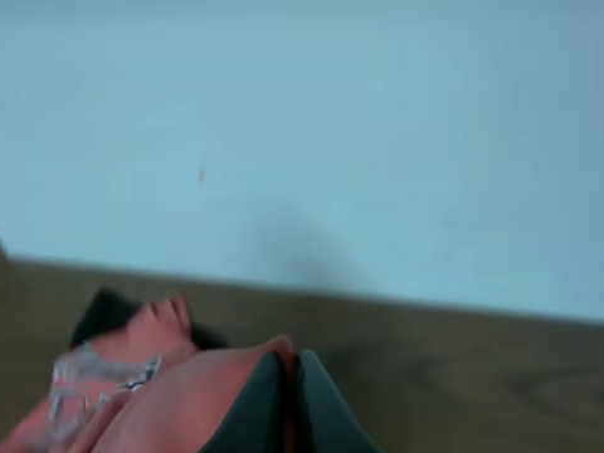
**Question:** the spot at (329, 242) or the spot at (100, 112) nearer to camera
**Answer:** The spot at (100, 112)

**Question:** Straight-line distance, the spot at (588, 360) to the spot at (264, 318)?
**Answer:** 0.38 m

**Question:** camera to the spot at (156, 147) distance pls
**Answer:** 0.45 m

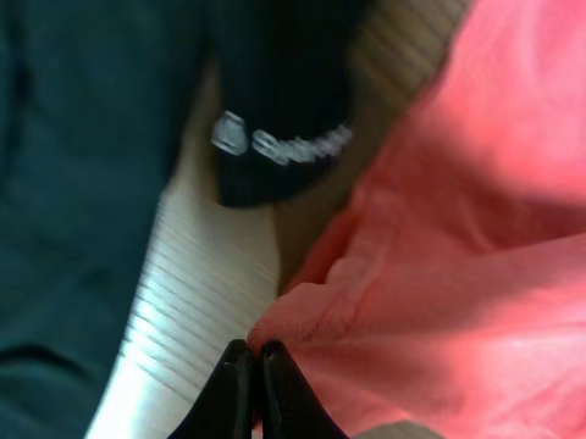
**Question:** the spot at (167, 53) or the spot at (446, 214) nearer to camera
**Answer:** The spot at (167, 53)

**Question:** Straight-line distance, the spot at (368, 321) to the spot at (40, 322)?
**Answer:** 0.16 m

**Question:** camera to the spot at (368, 321) distance pls
**Answer:** 0.21 m

